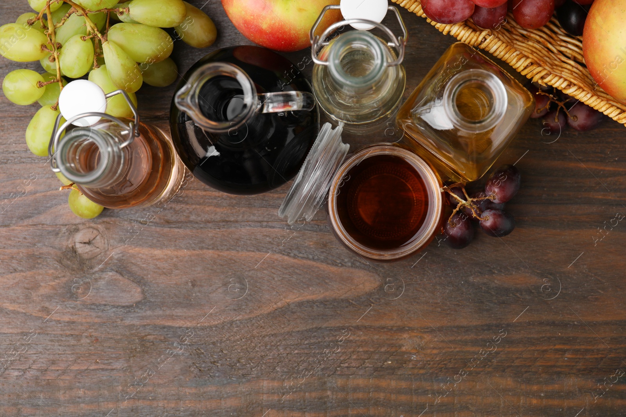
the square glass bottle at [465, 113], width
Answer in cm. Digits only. 7.5
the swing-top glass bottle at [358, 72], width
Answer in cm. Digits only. 8.0
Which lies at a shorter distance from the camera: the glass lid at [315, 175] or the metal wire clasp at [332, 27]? metal wire clasp
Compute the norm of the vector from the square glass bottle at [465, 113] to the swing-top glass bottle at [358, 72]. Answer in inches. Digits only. 3.0
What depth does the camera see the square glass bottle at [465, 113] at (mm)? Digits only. 371
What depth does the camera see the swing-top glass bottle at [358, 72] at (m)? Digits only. 0.356
